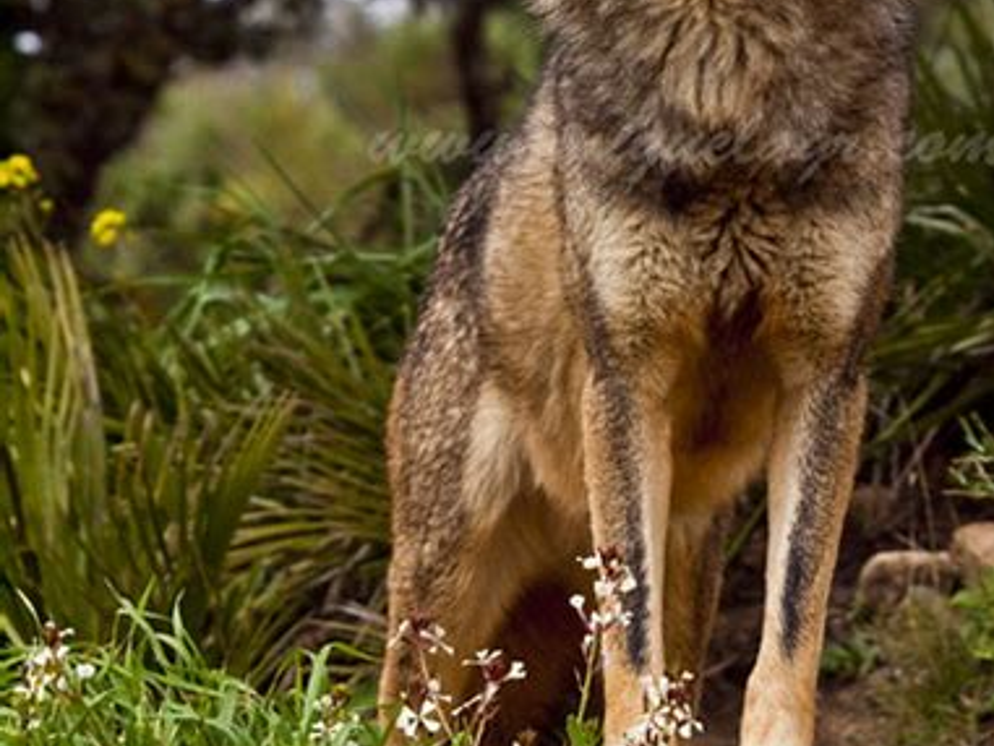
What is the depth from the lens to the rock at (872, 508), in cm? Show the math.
Edges: (872, 483), (872, 540)
Physical span across the line of sight ≈ 17.8 cm
Span in pixels = 540 - 483 = 57 px
Focal length ≈ 2470 px
Distance = focal length × physical span / span in pixels = 2470 × 17.8 / 57 = 771.3 cm
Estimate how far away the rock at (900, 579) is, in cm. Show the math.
Edges: (855, 587), (959, 566)
Physical span across the line of sight ≈ 31.0 cm
Span in pixels = √((959 - 855)² + (587 - 566)²) = 106 px
Distance = focal length × physical span / span in pixels = 2470 × 31.0 / 106 = 722.4 cm
